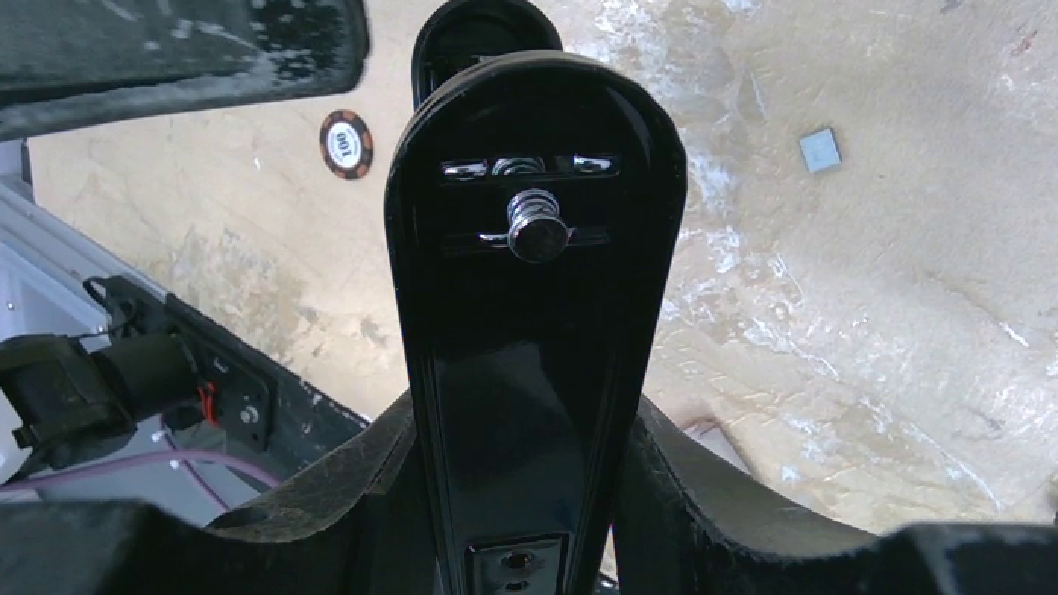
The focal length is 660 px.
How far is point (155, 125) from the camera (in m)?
0.47
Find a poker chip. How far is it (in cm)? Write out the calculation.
Pixel: (343, 132)
Endpoints: (346, 111), (346, 178)
Size in the image = 178 − 111 = 67 px
True size ≈ 3.8 cm
Depth = focal length × true size / size in the image = 660 × 3.8 / 67 = 37.4 cm
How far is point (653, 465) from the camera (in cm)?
9.5
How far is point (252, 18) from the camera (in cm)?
7.8
